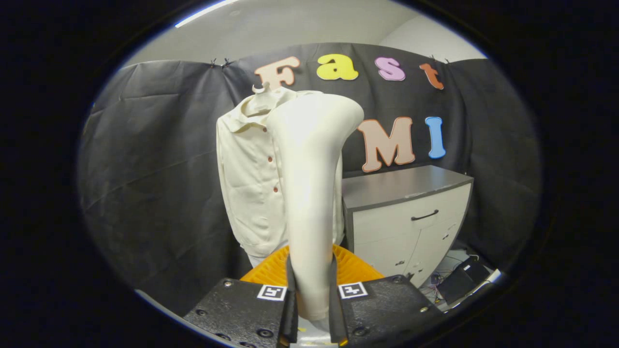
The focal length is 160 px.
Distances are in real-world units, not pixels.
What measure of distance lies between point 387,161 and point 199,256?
1083 millimetres

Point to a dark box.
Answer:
[462,283]

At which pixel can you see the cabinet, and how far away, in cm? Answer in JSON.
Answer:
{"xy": [406, 217], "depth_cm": 42.8}

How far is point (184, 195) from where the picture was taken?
494 mm

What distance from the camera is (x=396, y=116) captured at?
730mm

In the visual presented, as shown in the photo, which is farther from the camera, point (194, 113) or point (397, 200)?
point (194, 113)

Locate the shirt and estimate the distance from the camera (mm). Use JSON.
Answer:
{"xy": [246, 179], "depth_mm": 468}

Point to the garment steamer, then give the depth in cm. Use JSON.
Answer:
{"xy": [311, 193], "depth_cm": 10.1}

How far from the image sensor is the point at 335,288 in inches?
2.58

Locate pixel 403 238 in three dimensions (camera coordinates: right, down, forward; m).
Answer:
(0.315, 0.233, 0.452)

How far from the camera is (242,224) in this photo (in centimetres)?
49.0

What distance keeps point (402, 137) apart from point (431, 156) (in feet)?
0.855

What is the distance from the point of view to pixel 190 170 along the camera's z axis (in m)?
0.533

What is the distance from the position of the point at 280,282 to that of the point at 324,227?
51 mm

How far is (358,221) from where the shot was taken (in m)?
0.427

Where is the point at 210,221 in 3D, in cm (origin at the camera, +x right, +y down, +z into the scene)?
(-45.0, 20.8, 57.1)

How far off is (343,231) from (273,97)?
0.558 m

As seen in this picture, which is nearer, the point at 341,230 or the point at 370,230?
the point at 370,230

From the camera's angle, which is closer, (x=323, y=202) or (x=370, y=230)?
(x=323, y=202)

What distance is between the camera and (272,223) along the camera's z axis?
475 millimetres

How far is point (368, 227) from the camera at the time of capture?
1.426ft
